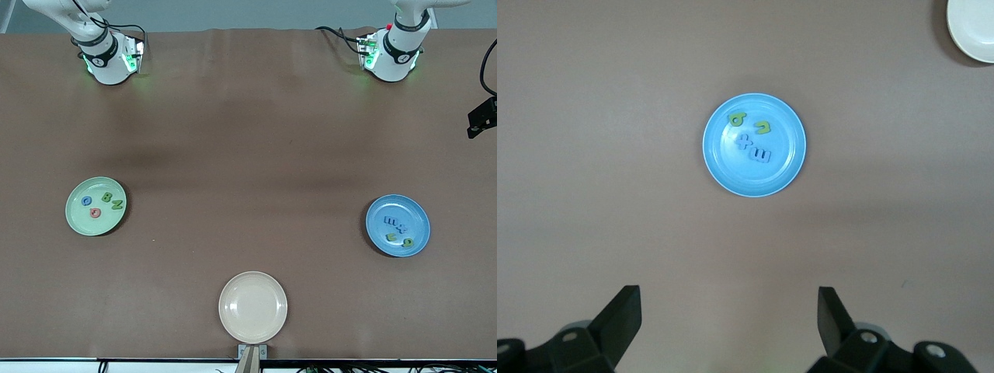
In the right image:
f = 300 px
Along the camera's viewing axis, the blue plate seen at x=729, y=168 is 0.60 m out.
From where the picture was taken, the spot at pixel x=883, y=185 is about 0.61 m away.
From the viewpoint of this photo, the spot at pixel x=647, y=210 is 0.63 m away.
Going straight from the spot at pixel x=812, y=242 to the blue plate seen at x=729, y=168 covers 0.23 m.
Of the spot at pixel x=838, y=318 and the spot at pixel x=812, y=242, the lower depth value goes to the spot at pixel x=838, y=318.
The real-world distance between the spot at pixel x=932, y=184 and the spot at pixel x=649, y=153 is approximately 0.58 m.
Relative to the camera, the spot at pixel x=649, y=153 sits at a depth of 0.61 m.
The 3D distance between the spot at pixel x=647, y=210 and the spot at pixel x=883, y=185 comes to 0.49 m.
